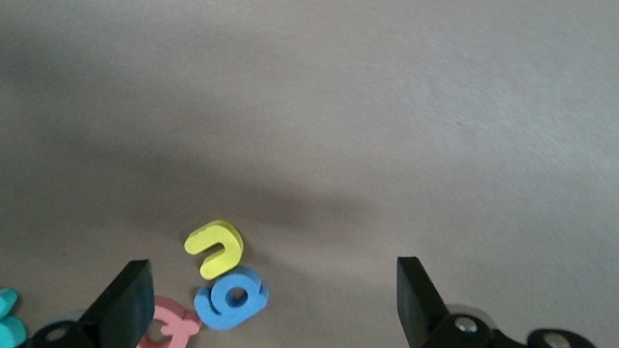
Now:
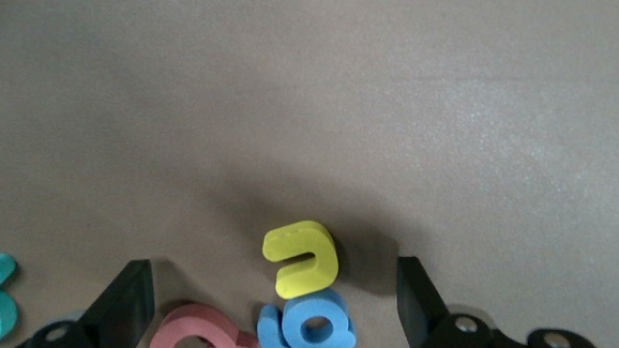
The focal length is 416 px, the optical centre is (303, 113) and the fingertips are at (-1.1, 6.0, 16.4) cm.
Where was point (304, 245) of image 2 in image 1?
[213, 238]
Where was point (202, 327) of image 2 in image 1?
[157, 311]
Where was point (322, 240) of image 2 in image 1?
[225, 231]
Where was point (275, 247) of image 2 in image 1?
[193, 244]
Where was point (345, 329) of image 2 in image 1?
[256, 293]
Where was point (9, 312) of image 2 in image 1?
[18, 329]
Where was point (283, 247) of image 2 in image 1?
[198, 243]
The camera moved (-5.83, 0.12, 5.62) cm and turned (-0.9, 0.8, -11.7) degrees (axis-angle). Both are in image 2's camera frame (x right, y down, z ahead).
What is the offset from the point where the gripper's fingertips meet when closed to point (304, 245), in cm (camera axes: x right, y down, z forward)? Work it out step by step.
Same point in image 1: (213, 238)
Lens distortion: small
Corrected for the turn = (213, 238) rotated by (0.9, -0.8, 11.7) degrees = (184, 210)
Parallax in x = 184 - 304 = -120 px
Pixels from centre = 184 - 303 = -119 px
Depth = (focal length * move right - pixels from centre * move ahead) / parallax = (416 * (-5.83) - (-119) * 5.62) / (-120) = (-2425.28 - (-668.78)) / (-120) = -1756.5 / (-120) = 14.6 cm
Right of the camera = (x - centre x) * depth / focal length = (304 - 303) * 14.6 / 416 = 0.0 cm
Down from the camera = (y - centre y) * depth / focal length = (245 - 113) * 14.6 / 416 = 4.6 cm
From the fingertips = (right, down, depth) - fingertips = (0.0, 4.6, 14.6) - (-1.1, 6.0, 16.4) = (1.1, -1.4, -1.8) cm
Would closing now pinch that exact spot? maybe
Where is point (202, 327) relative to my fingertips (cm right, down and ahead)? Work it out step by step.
Same point in image 1: (157, 311)
Lens distortion: small
Corrected for the turn = (157, 311) rotated by (0.9, -0.8, 11.7) degrees = (115, 270)
Parallax in x = 115 - 202 = -87 px
Pixels from centre = 115 - 303 = -188 px
Depth = (focal length * move right - pixels from centre * move ahead) / parallax = (416 * (-5.83) - (-188) * 5.62) / (-87) = (-2425.28 - (-1056.56)) / (-87) = -1368.72 / (-87) = 15.7 cm
Right of the camera = (x - centre x) * depth / focal length = (202 - 303) * 15.7 / 416 = -3.8 cm
Down from the camera = (y - centre y) * depth / focal length = (327 - 113) * 15.7 / 416 = 8.1 cm
From the fingertips = (right, down, depth) - fingertips = (-3.8, 8.1, 15.7) - (-1.1, 6.0, 16.4) = (-2.7, 2.1, -0.7) cm
Would closing now pinch that exact spot? no
